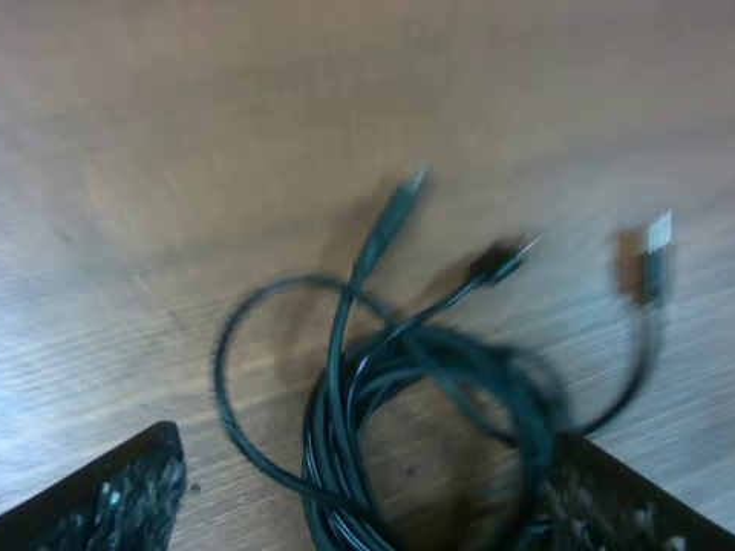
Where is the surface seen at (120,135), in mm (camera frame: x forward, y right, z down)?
(188, -93, -53)

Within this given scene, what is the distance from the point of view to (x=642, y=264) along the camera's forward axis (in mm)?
225

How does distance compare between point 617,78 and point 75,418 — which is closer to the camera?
point 75,418

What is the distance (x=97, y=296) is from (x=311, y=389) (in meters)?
0.083

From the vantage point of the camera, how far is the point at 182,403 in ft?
0.570

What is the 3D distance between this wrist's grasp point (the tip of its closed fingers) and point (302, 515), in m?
0.097

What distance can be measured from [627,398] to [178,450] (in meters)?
0.187

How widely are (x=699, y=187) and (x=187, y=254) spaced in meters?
0.240

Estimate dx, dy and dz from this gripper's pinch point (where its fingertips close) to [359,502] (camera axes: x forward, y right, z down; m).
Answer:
(0.073, -0.003, 0.043)

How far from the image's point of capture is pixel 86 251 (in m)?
0.177

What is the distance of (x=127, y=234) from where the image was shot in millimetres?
181

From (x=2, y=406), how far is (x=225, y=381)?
0.071 metres

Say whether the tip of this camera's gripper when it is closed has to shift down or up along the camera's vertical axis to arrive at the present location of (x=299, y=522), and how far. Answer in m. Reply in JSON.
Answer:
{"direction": "down", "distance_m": 0.053}

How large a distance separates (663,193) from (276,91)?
0.611 feet

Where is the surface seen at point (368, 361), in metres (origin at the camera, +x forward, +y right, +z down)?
(0.179, 0.000, 0.031)

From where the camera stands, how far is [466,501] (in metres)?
0.187

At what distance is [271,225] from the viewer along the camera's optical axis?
0.193 m

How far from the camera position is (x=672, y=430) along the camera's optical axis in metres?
0.211

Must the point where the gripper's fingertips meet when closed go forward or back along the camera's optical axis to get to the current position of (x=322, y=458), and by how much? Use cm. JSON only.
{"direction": "forward", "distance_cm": 7.3}

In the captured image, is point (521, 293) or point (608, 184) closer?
point (521, 293)

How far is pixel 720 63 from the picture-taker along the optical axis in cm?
26.0

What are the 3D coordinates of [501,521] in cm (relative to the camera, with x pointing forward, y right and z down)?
(18.8, 5.1, 9.4)

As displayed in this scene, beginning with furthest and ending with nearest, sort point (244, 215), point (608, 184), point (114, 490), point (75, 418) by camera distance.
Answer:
point (608, 184) > point (244, 215) > point (75, 418) > point (114, 490)

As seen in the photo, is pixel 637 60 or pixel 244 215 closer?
pixel 244 215

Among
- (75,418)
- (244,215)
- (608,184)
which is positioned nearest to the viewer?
(75,418)

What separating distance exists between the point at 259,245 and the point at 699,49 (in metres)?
0.253

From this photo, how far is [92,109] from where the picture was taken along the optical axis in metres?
0.188
